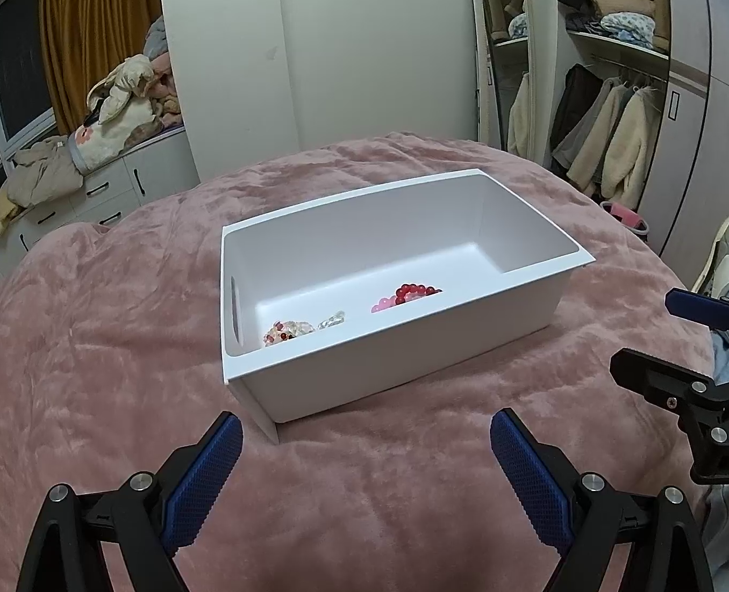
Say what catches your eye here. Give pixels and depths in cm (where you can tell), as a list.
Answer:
- pale beaded bracelet [287, 332]
- pink blanket [92, 383]: 25.2 cm
- white plastic bin [403, 355]: 23.3 cm
- red bead bracelet [416, 290]

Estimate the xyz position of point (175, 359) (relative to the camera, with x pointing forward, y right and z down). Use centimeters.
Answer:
(28.6, -18.8, 6.0)

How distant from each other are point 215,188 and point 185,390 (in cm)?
44.8

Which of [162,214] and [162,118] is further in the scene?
[162,118]

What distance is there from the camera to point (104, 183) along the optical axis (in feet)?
3.610

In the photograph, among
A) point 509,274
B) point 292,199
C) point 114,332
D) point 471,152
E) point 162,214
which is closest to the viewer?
point 509,274

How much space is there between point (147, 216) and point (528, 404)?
26.47 inches

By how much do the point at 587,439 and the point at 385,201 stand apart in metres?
0.289

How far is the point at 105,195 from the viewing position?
3.721 ft

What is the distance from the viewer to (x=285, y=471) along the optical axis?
21.1 centimetres

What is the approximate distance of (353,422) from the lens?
9.70 inches

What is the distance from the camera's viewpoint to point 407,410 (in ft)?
0.820

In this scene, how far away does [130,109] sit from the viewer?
959mm

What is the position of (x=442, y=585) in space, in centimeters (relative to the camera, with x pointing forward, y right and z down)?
(14.5, 5.0, 18.2)

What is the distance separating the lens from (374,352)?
8.59 inches

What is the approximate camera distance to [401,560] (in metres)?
0.163

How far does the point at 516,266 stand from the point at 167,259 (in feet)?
1.490

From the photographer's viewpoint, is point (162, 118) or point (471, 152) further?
point (162, 118)
